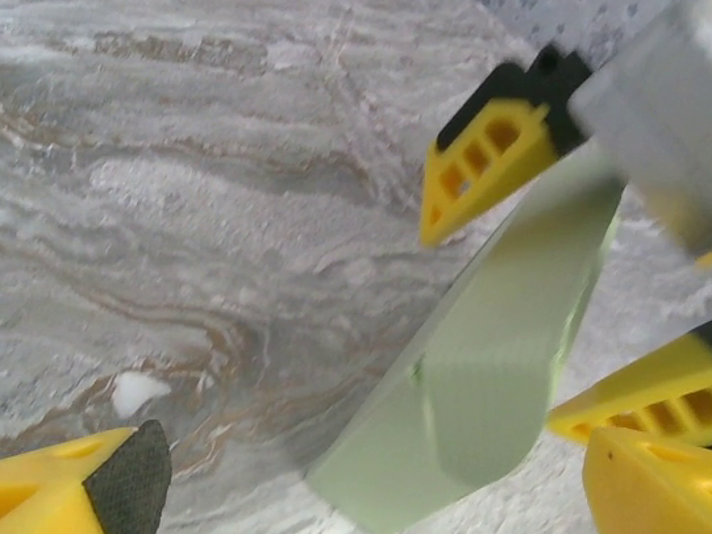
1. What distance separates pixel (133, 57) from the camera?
33.2 cm
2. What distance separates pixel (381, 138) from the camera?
38.1 cm
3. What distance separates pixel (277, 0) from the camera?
44.6 cm
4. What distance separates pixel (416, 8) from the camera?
55.0 cm
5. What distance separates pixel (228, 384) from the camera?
22.7 cm
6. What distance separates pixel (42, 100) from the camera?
28.2 cm
